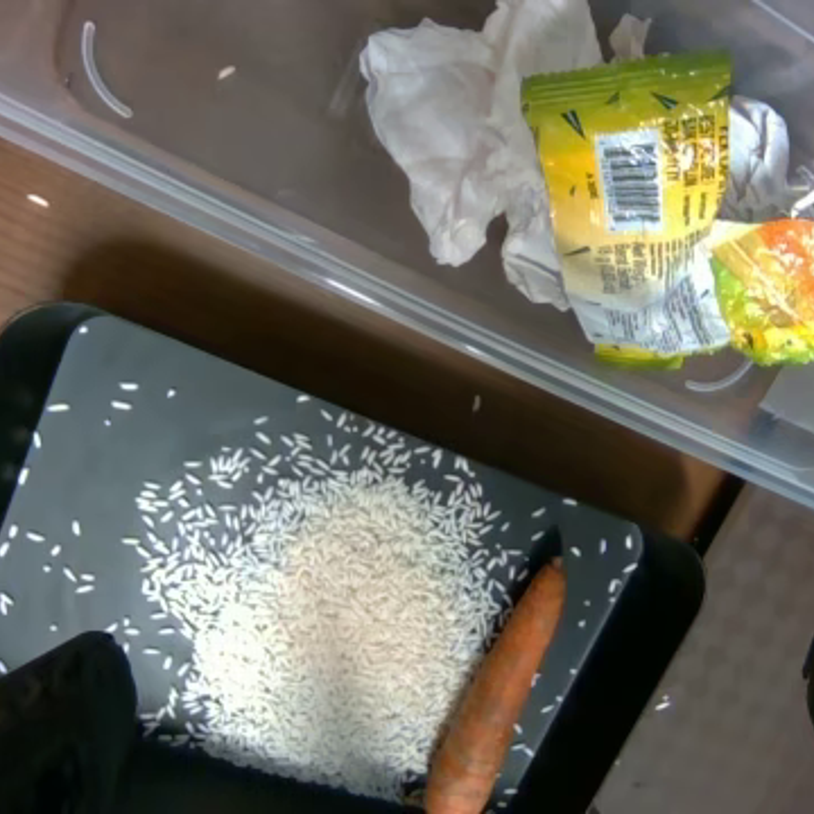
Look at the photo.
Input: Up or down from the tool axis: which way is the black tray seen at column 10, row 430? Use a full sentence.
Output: To aim directly at the black tray seen at column 10, row 430, the end effector must shift, in its own frame, down.
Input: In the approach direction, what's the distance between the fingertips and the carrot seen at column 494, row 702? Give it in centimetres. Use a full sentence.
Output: Measured along the approach axis, the fingertips are short of the carrot seen at column 494, row 702 by 15cm.
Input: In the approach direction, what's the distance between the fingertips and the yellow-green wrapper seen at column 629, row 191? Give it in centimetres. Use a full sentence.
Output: Measured along the approach axis, the fingertips are short of the yellow-green wrapper seen at column 629, row 191 by 15cm.
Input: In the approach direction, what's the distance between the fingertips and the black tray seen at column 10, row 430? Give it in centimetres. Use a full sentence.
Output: Measured along the approach axis, the fingertips are short of the black tray seen at column 10, row 430 by 16cm.
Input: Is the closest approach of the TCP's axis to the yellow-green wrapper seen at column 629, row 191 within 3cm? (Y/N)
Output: N.
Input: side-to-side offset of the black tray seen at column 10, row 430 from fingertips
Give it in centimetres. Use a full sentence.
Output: Taken left-right from the claw, the black tray seen at column 10, row 430 is located 16cm left.
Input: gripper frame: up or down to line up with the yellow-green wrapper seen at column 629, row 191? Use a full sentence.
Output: In gripper coordinates, pointing straight at the yellow-green wrapper seen at column 629, row 191 requires the gripper to move up.
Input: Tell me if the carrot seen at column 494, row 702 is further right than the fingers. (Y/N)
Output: Y.
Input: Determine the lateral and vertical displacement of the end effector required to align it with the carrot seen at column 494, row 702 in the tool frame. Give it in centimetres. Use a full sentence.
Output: The alignment correction needed for the carrot seen at column 494, row 702 in gripper coordinates is 1cm right and 18cm down.
